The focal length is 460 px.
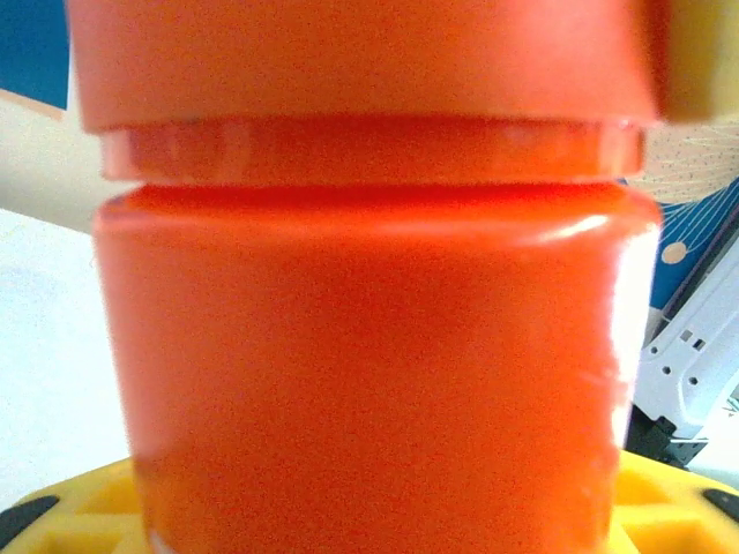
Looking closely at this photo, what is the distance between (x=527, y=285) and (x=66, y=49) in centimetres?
66.7

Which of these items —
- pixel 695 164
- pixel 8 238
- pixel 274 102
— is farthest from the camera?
pixel 695 164

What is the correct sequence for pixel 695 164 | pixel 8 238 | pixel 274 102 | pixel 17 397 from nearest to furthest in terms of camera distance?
pixel 274 102 < pixel 17 397 < pixel 8 238 < pixel 695 164

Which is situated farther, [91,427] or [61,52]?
[61,52]

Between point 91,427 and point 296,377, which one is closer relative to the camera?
point 296,377

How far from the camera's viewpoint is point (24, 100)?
55.1 cm

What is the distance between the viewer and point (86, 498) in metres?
0.064

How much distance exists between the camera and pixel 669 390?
0.342 metres

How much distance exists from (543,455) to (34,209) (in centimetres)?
73.7

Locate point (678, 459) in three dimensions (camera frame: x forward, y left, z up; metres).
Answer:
(0.351, -0.241, -0.144)

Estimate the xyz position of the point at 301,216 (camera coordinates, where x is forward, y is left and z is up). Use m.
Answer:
(0.044, 0.007, 0.006)

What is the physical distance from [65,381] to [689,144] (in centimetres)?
73.8

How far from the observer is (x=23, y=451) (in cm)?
31.2

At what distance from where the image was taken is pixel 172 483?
0.055 meters

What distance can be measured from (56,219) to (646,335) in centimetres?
86.1

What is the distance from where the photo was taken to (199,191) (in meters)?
0.050

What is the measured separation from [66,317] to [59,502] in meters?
0.447

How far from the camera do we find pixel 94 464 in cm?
32.2

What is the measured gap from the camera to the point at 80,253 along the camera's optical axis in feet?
1.738

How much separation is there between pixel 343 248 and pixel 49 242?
61.2 cm

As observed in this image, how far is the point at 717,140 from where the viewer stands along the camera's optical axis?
574 millimetres

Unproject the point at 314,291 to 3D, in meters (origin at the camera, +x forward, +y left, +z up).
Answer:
(0.045, 0.005, -0.001)

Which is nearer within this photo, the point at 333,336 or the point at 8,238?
the point at 333,336
